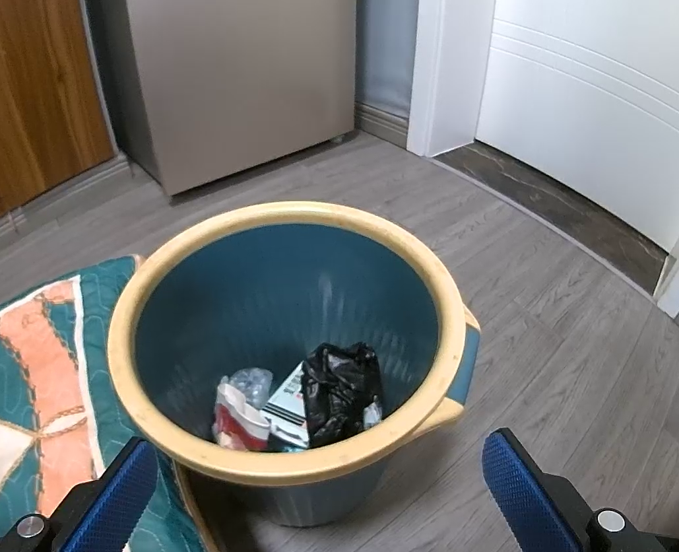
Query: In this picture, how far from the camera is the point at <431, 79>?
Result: 92.5 centimetres
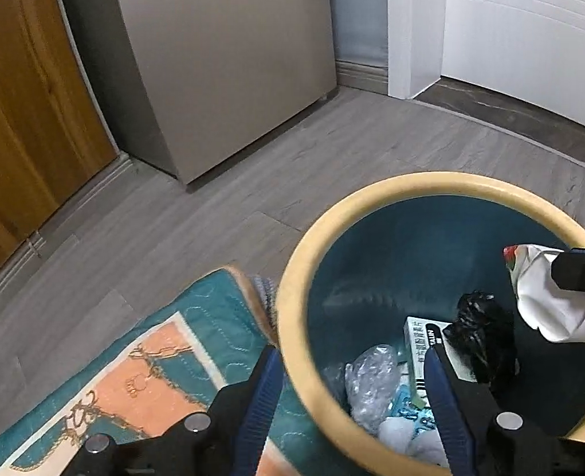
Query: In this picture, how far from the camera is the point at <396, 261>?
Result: 32.5 centimetres
